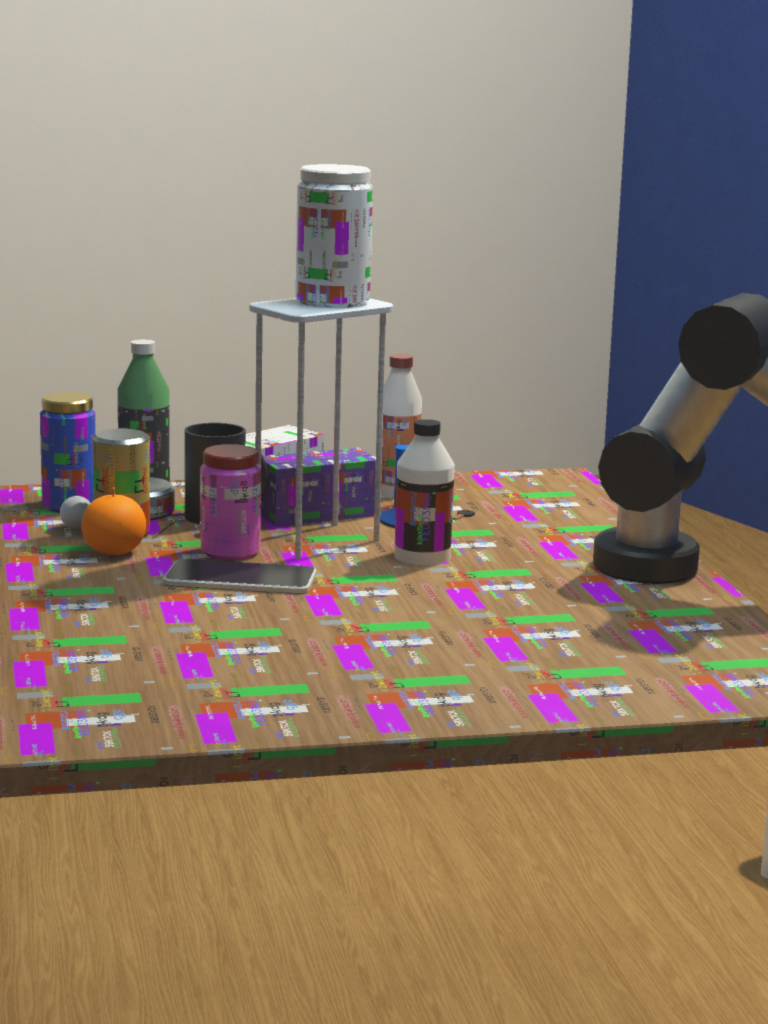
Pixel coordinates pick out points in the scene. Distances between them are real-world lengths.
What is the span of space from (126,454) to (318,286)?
0.978 feet

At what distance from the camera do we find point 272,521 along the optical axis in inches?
87.75

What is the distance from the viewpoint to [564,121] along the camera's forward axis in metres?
5.501

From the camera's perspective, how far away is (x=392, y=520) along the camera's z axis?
2.247 meters

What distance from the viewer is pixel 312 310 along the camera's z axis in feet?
6.719

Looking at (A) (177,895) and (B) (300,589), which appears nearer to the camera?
(B) (300,589)

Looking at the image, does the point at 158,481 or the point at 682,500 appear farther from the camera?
the point at 682,500

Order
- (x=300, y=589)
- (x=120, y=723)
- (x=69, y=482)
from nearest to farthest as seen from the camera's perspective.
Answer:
(x=120, y=723) → (x=300, y=589) → (x=69, y=482)

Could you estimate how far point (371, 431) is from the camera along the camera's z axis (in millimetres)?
5390

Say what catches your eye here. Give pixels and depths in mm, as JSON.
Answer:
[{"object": "ball", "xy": [73, 511], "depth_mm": 2164}]

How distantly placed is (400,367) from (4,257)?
8.331ft

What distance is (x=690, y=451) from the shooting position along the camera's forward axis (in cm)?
202.7

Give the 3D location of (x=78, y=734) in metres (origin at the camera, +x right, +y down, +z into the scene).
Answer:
(-0.267, 0.195, 1.598)

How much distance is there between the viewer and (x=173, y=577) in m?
1.997

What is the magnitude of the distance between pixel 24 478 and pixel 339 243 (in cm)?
291.5

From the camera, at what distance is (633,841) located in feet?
11.106

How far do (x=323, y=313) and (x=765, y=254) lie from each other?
3419mm

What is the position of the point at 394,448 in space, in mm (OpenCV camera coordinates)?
(13, -81, 2344)
